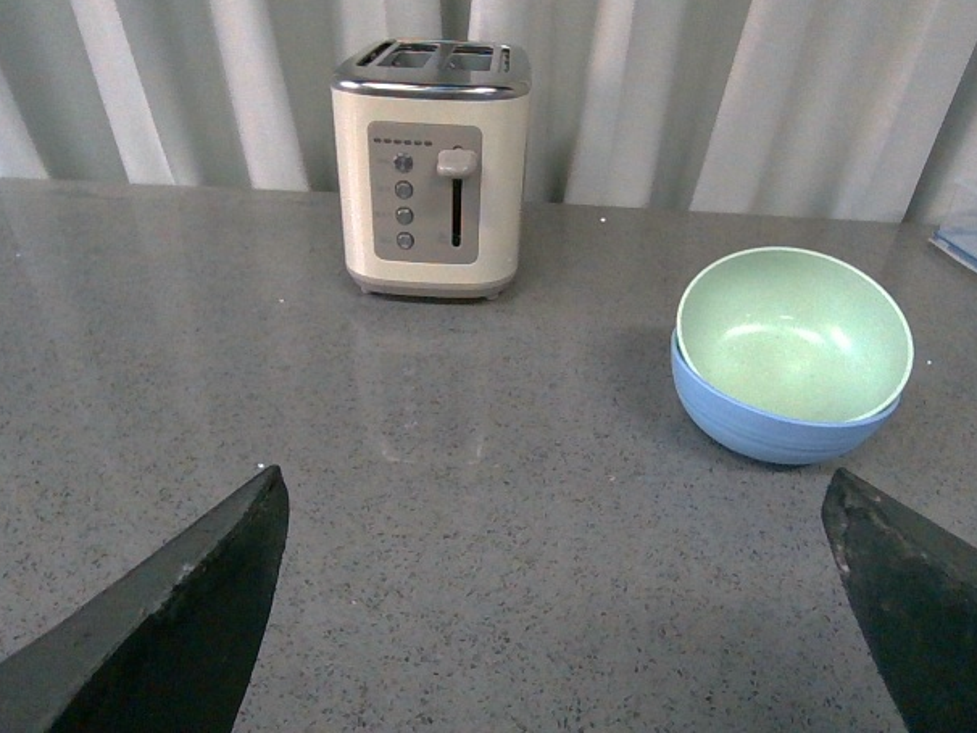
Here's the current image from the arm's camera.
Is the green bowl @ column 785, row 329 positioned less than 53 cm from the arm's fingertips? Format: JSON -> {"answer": true}
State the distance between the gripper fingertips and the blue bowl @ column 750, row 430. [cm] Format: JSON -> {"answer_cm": 28.7}
